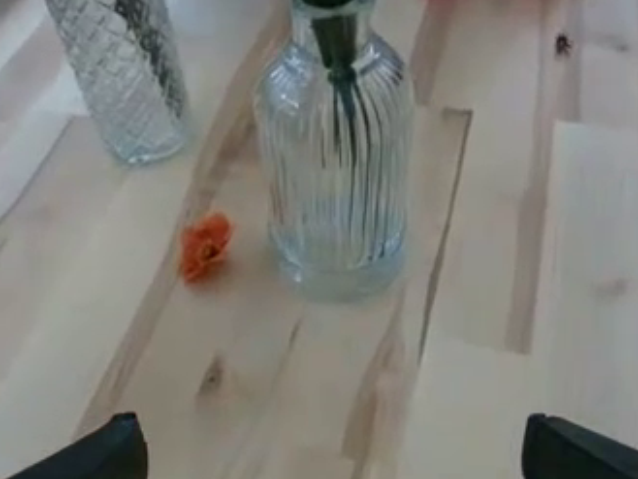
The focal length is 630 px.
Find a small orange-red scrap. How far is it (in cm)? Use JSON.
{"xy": [206, 237], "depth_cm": 30.1}
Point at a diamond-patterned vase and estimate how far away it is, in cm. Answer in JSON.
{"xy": [111, 16], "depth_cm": 28.7}
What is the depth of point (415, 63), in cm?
38.0
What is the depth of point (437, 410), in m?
0.253
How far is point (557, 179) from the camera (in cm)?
31.7
